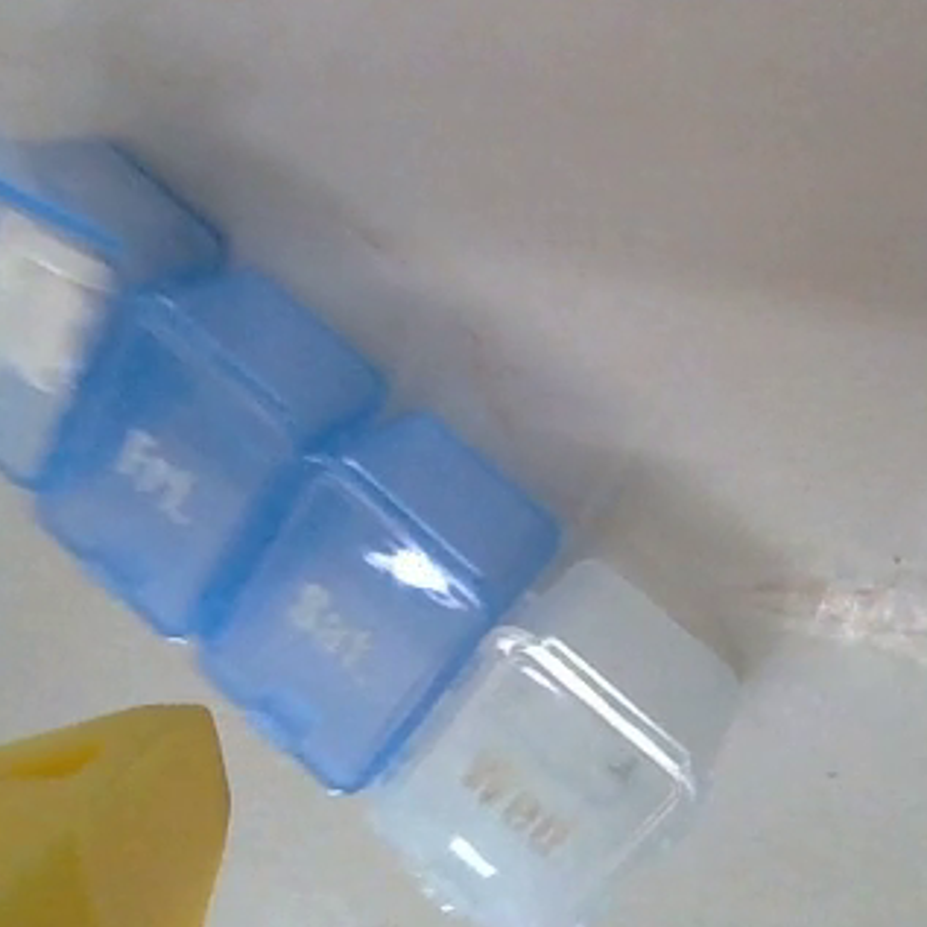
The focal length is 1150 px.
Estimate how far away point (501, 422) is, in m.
0.141
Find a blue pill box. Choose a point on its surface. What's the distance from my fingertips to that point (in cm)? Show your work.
Where the fingertips would meet: pixel (630, 764), depth ≈ 9.4 cm
Blue pill box: pixel (407, 542), depth ≈ 12.6 cm
Ahead = object depth - fingertip depth = 12.6 - 9.4 = 3.2 cm
Right of the fingertips ≈ -2.4 cm
Down from the fingertips ≈ -1.3 cm
Total distance = √(ahead² + right² + down²) = √(3.2² + (-2.4)² + (-1.3)²) = 4.2 cm
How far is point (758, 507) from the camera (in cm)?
13.1
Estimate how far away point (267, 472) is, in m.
0.130
